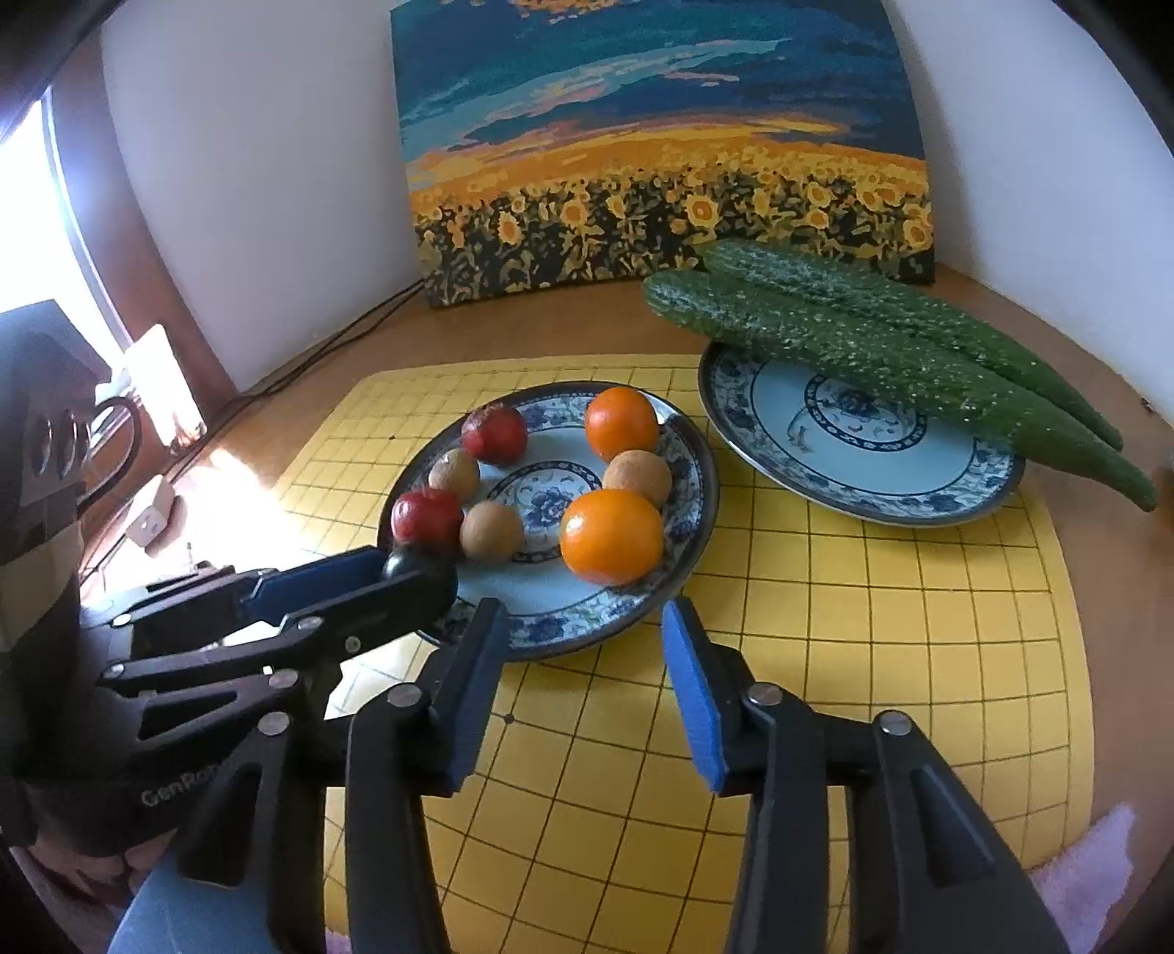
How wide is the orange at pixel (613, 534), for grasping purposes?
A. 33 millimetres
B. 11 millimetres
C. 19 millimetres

A

